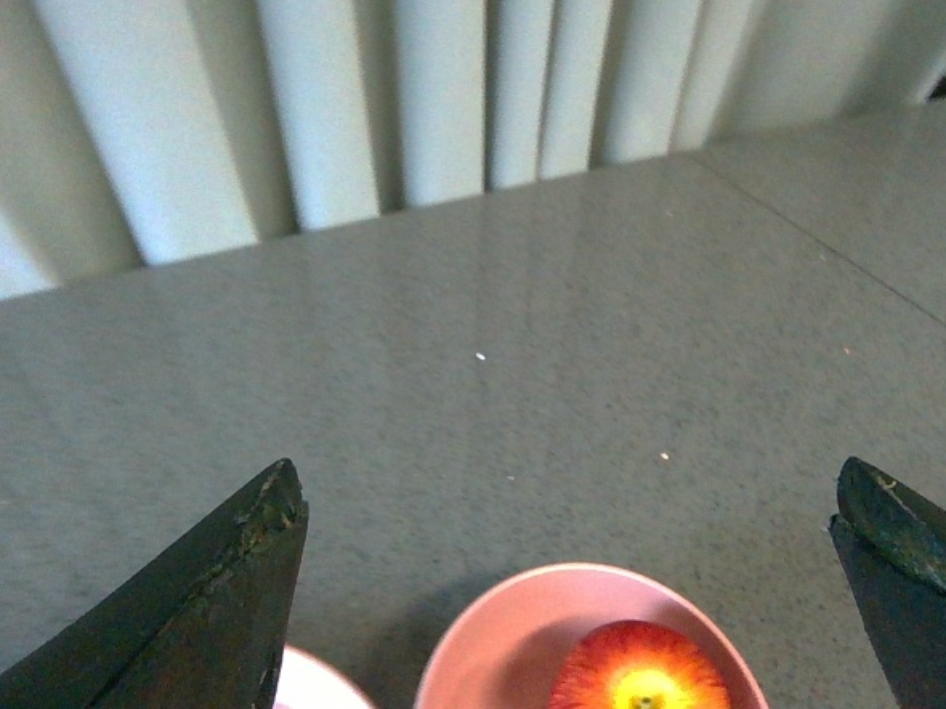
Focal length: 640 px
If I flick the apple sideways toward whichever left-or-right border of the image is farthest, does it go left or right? Left.
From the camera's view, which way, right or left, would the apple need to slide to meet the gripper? Left.
